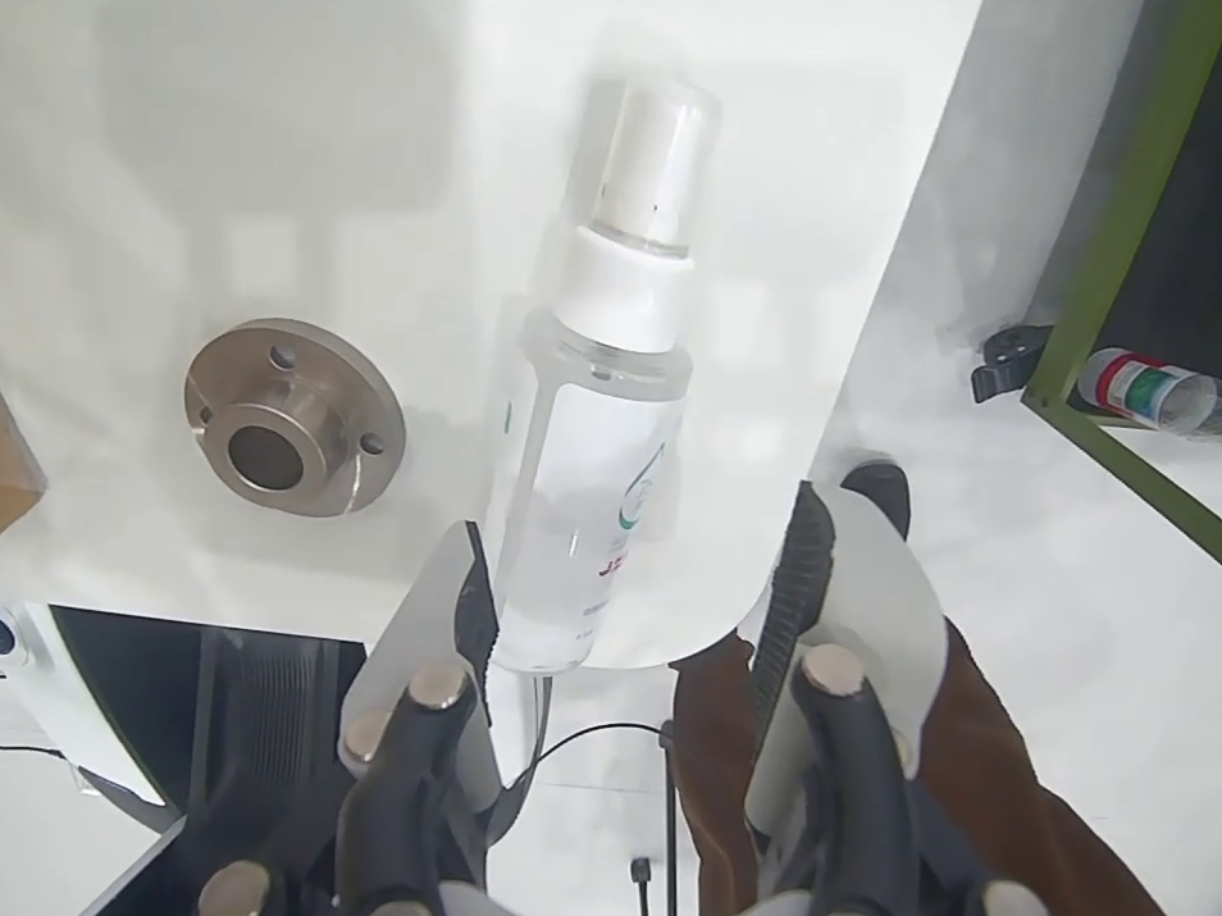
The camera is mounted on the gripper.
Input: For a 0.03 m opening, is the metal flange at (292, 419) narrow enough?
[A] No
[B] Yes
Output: A
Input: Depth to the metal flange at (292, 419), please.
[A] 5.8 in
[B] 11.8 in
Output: A
